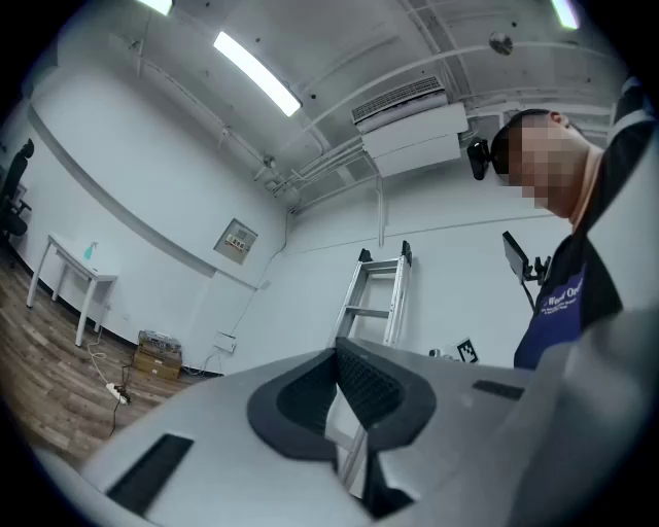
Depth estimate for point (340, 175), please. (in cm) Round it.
202 centimeters
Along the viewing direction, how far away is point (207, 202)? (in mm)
1678 millimeters
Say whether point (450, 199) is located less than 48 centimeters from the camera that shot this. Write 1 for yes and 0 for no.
0
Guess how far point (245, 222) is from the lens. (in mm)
2115 millimeters
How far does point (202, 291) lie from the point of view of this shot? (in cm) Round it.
170 centimeters
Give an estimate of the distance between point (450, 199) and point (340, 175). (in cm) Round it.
145 centimeters
